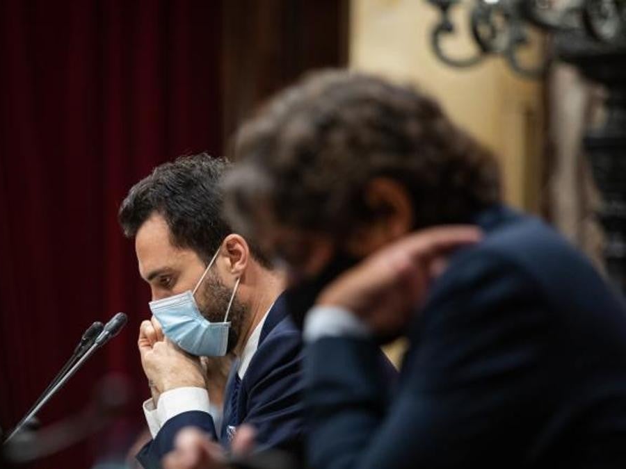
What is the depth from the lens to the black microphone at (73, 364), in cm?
608.9
